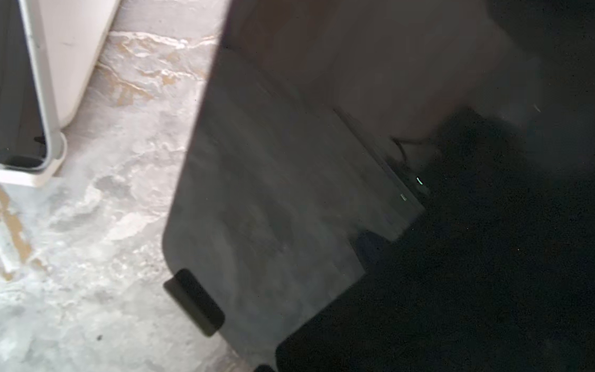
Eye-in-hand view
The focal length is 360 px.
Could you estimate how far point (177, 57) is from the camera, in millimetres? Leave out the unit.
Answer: 167
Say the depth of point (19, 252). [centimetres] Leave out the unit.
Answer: 12.2
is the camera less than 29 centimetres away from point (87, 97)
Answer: yes
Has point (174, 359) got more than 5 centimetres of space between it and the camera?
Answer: yes
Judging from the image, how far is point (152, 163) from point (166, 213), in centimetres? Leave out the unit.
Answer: 2.2
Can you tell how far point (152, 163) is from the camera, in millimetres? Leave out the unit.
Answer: 144
